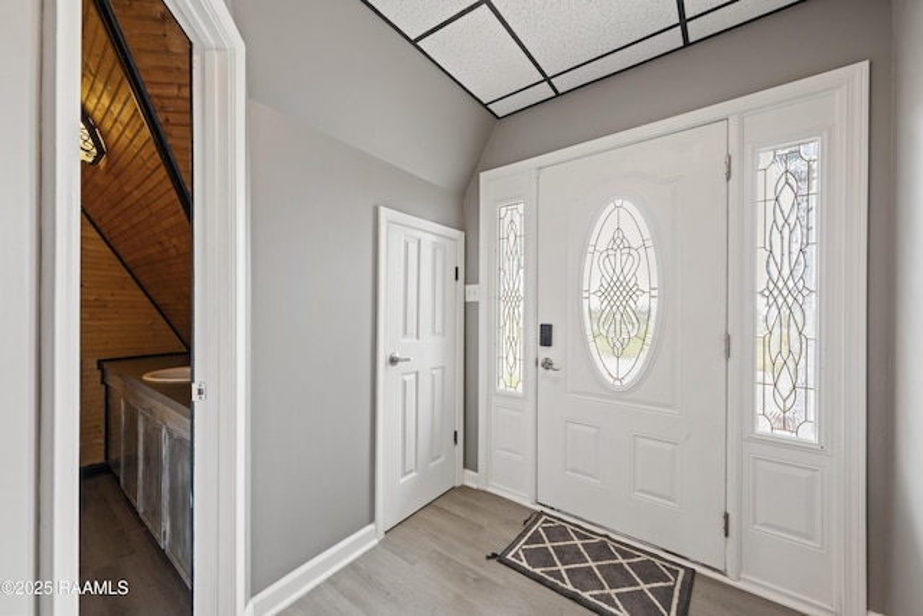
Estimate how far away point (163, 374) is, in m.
2.26
